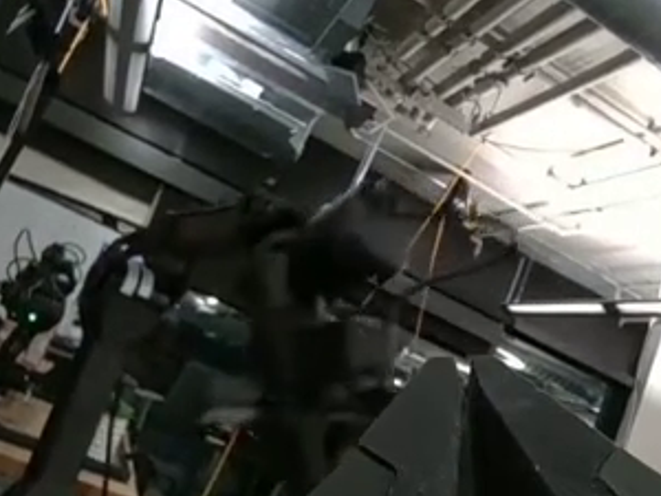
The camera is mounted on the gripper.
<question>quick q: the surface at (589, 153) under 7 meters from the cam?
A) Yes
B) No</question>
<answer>A</answer>
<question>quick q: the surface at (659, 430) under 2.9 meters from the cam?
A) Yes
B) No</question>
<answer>B</answer>
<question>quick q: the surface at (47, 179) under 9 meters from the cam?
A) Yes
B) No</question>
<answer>A</answer>
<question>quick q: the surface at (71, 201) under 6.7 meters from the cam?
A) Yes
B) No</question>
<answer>A</answer>
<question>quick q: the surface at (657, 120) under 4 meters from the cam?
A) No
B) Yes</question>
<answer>B</answer>
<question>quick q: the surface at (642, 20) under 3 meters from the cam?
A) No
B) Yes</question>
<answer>B</answer>
